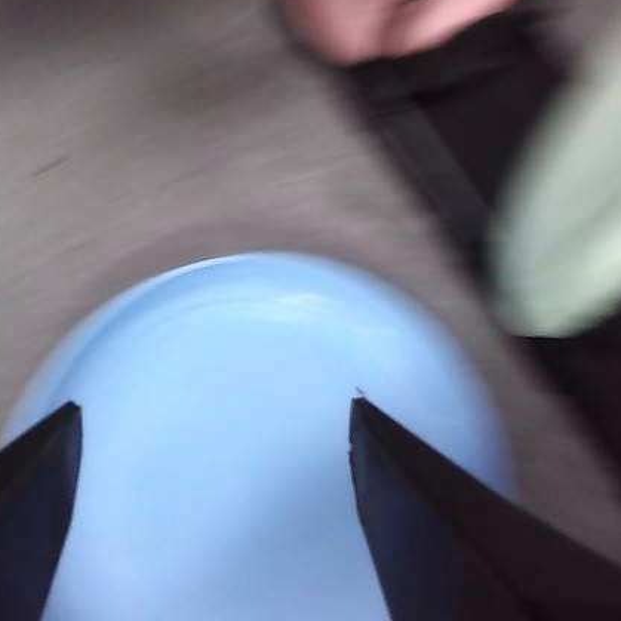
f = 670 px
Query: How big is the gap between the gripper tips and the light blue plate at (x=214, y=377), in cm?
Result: 16.9cm from the fingertips.
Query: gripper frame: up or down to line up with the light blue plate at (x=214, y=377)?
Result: Move down.
